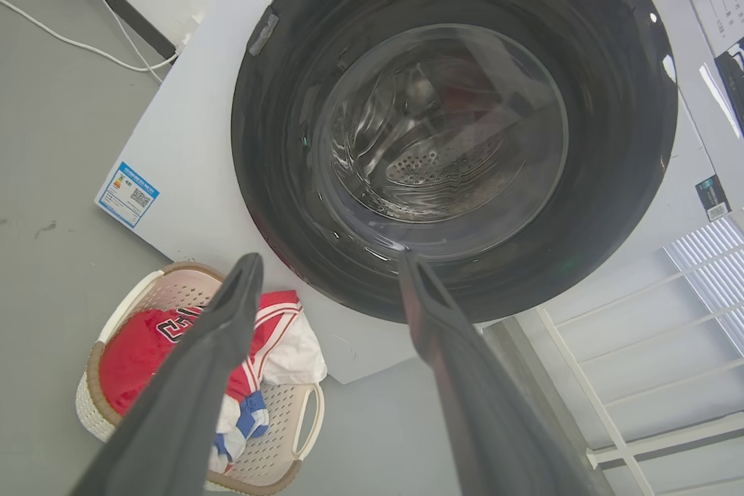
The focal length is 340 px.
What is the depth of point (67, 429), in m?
0.414
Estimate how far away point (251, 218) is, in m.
0.525
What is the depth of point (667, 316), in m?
1.522
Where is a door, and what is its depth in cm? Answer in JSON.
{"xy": [617, 173], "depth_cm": 36.2}
